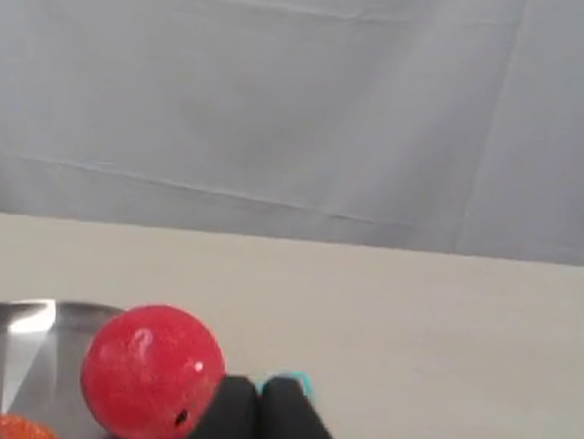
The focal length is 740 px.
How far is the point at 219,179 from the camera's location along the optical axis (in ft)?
3.50

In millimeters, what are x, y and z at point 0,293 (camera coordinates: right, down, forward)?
(-237, 60, 589)

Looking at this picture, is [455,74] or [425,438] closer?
[425,438]

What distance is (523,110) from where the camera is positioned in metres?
0.98

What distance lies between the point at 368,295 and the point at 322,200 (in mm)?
460

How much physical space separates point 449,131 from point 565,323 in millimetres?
457

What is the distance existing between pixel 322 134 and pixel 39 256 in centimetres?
48.5

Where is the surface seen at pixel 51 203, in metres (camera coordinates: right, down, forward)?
(-0.359, -0.024, 1.087)

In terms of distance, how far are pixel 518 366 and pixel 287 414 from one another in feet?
1.54

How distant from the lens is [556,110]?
0.98 metres

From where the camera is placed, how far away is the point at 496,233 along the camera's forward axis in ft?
3.46

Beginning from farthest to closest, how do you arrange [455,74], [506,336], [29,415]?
[455,74] > [506,336] > [29,415]

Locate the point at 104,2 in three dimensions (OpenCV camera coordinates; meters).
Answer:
(-0.245, -0.283, 0.965)

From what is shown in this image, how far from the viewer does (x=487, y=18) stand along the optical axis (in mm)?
942

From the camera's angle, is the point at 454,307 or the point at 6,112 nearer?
the point at 454,307

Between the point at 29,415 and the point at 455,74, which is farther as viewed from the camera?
the point at 455,74

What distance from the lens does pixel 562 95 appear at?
96.9cm

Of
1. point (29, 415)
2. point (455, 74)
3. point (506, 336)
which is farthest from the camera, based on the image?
point (455, 74)

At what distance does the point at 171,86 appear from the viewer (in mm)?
1013

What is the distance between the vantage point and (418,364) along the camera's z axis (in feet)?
1.74

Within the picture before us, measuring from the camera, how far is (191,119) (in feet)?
3.39

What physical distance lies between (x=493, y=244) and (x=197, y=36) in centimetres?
49.8

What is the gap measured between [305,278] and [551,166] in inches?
19.90
